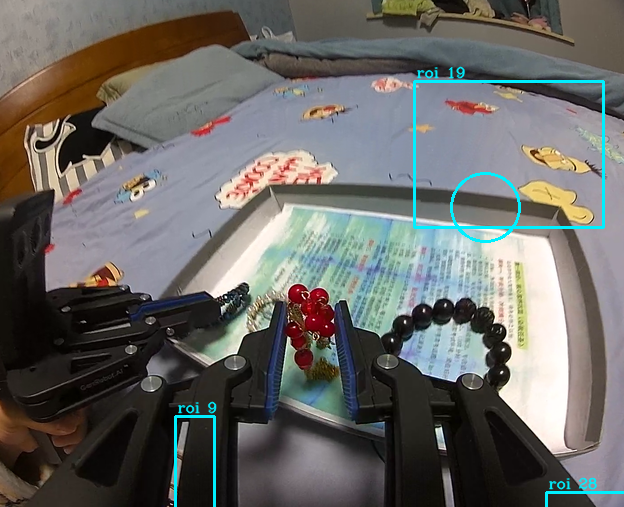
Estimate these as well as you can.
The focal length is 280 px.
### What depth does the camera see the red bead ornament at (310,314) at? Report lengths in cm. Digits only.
11.6

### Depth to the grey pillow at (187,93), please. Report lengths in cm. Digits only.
72.9

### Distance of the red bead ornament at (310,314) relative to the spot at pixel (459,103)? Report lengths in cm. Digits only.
64.5

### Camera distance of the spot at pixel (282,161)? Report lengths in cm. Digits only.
39.1

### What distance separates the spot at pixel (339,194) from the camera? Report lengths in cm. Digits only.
25.9

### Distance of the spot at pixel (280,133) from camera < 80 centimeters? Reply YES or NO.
YES.

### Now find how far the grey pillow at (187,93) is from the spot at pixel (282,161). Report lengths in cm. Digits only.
63.4

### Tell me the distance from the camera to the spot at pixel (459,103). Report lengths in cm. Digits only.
50.7

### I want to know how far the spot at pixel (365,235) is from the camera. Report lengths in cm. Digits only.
23.9

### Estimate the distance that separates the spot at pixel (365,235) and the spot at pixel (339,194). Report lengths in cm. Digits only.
5.0

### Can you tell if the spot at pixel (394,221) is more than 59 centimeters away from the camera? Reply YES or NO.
NO.

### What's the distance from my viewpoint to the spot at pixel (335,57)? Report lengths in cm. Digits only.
88.6

